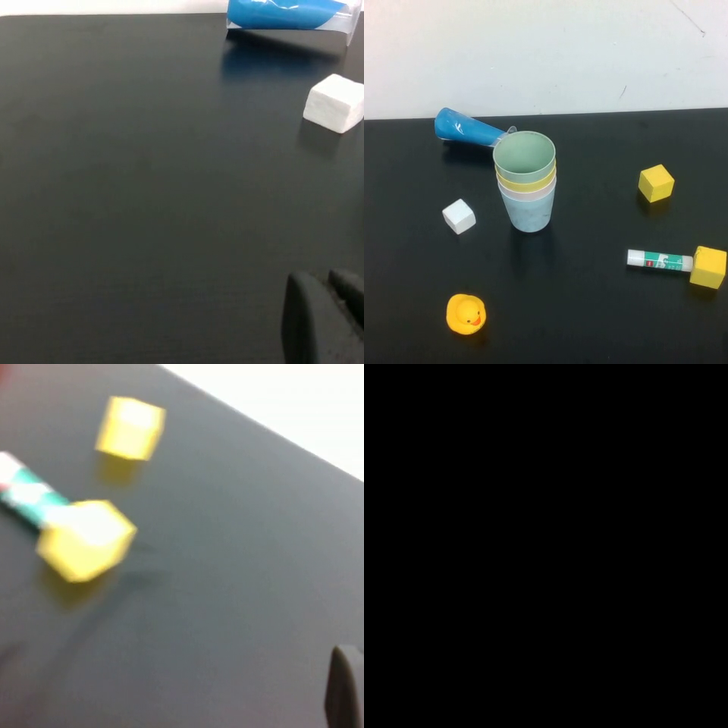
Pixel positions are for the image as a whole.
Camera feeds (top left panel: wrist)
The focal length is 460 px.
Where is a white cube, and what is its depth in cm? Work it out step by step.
Position in the image: (337, 102)
Opposite edges: (327, 128), (346, 78)
Apparent span = sqrt((346 - 327)**2 + (128 - 78)**2) = 53 px
Physical span ~ 4.4 cm
Depth = focal length * physical span / apparent span = 460 * 4.4 / 53 = 38.2 cm
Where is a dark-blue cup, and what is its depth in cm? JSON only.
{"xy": [286, 12], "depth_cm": 49.5}
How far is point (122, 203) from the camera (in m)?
0.298
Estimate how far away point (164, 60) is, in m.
0.475
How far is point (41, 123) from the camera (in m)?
0.375
